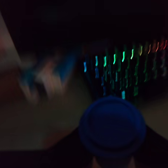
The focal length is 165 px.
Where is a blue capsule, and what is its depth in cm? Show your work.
Location: (112, 126)
Opposite edges: (93, 154), (130, 104)
Apparent span = √((130 - 93)² + (154 - 104)²) = 62 px
Actual span ≈ 3.4 cm
Depth = focal length · actual span / apparent span = 165 · 3.4 / 62 = 9.0 cm
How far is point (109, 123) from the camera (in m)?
0.089
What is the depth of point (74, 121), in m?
0.262
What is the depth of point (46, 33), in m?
0.194
